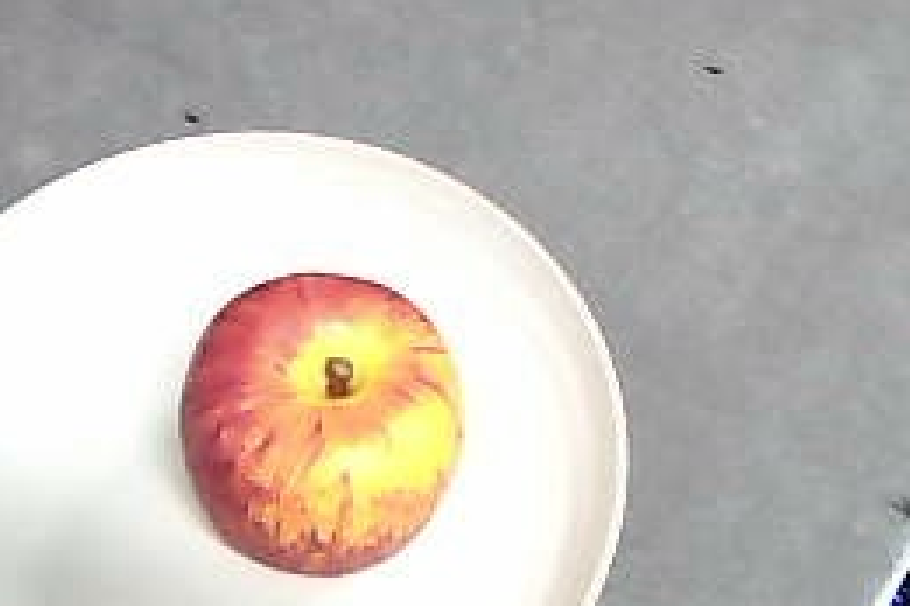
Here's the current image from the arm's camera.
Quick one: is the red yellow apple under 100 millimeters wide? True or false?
true
